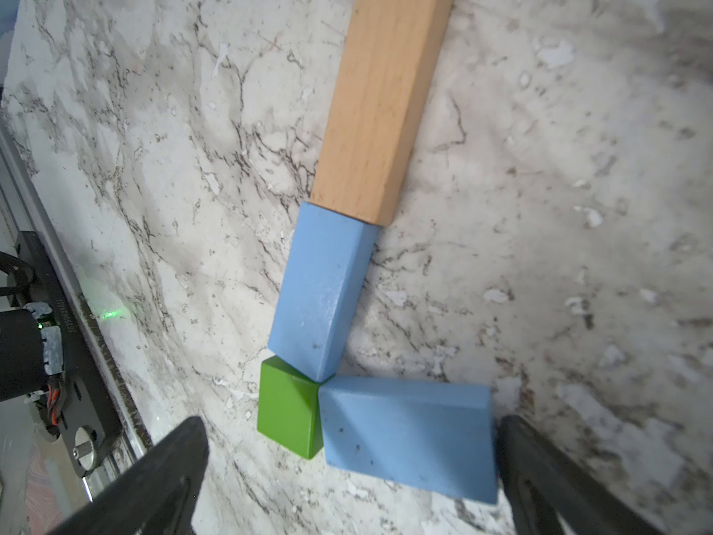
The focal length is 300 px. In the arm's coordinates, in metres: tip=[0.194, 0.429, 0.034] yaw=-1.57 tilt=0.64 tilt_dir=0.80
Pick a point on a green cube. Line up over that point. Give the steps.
Green cube: at (288, 407)
Where the gripper would land: (363, 417)
Error right in the image ~ -0.034 m
Error up in the image ~ -0.004 m
Image right, in the arm's axes = (cos(yaw), sin(yaw)) = (cos(-1.57), sin(-1.57)) = (0.001, -1.000)
Image up, in the arm's axes = (-sin(yaw), cos(yaw)) = (1.000, 0.001)
Move = error right * image right + error up * image up = -0.034 * (0.001, -1.000) + (-0.004) * (1.000, 0.001) = (-0.004, 0.034) m
New position = tip + move = (0.194, 0.429) + (-0.004, 0.034) = (0.190, 0.463) m
Length of the move = sqrt((-0.004)**2 + 0.034**2) = 0.034 m
Lined up before moving (within 0.02 m)? 0.034 >= 0.02, so no
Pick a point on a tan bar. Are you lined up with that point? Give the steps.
Tan bar: at (376, 107)
Where the gripper would land: (363, 417)
Error right in the image ~ 0.005 m
Error up in the image ~ 0.100 m
Image right, in the arm's axes = (cos(yaw), sin(yaw)) = (cos(-1.57), sin(-1.57)) = (0.001, -1.000)
Image up, in the arm's axes = (-sin(yaw), cos(yaw)) = (1.000, 0.001)
Move = error right * image right + error up * image up = 0.005 * (0.001, -1.000) + 0.100 * (1.000, 0.001) = (0.100, -0.005) m
New position = tip + move = (0.194, 0.429) + (0.100, -0.005) = (0.294, 0.424) m
Length of the move = sqrt(0.100**2 + (-0.005)**2) = 0.100 m
Lined up (within 0.02 m)? 0.100 >= 0.02, so no
